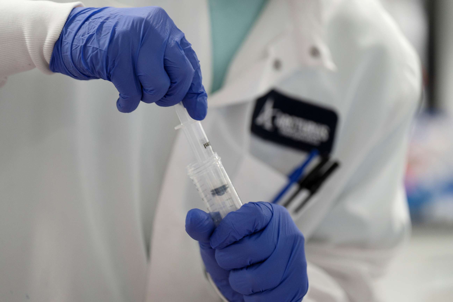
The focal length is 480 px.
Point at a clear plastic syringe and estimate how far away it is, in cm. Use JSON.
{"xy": [207, 169], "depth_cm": 42.1}
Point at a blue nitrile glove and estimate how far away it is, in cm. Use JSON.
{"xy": [132, 56], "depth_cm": 38.3}
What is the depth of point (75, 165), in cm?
49.5
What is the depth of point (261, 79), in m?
0.568
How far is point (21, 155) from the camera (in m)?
0.477
